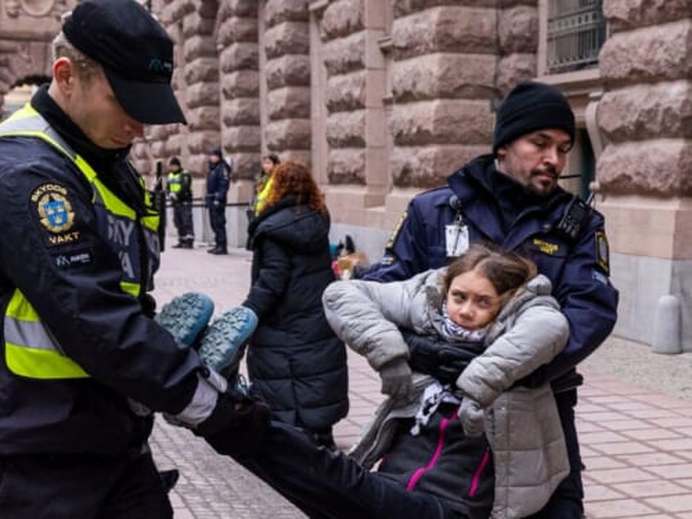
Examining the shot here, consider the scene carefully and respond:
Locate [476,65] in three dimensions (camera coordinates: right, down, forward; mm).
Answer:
(1464, -2169, 10270)

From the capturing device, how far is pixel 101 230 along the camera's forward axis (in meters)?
2.05

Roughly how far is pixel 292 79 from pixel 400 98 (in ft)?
13.5

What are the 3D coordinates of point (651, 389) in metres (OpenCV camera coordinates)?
(2.17, 0.93, 6.51)

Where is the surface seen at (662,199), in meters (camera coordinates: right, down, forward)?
(2.66, -0.50, 7.68)

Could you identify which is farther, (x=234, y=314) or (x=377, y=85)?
(x=377, y=85)

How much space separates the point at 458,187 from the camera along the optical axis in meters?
2.81

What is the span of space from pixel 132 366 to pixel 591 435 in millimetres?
4097

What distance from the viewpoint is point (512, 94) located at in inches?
110

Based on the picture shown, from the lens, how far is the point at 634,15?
7745mm

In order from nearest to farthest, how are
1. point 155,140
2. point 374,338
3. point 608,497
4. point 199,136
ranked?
point 374,338
point 608,497
point 199,136
point 155,140

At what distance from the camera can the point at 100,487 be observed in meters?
2.16

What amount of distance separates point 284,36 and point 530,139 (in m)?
12.4

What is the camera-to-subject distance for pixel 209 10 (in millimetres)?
18993

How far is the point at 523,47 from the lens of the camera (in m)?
10.2

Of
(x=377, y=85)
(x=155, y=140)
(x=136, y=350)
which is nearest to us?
(x=136, y=350)

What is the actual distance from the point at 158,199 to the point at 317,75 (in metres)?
12.3

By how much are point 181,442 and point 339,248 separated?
6414mm

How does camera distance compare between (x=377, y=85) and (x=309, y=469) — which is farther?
(x=377, y=85)

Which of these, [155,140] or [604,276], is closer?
[604,276]

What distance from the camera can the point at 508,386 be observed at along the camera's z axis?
233 centimetres

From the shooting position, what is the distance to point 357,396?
253 inches

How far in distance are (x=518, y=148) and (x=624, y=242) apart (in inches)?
222
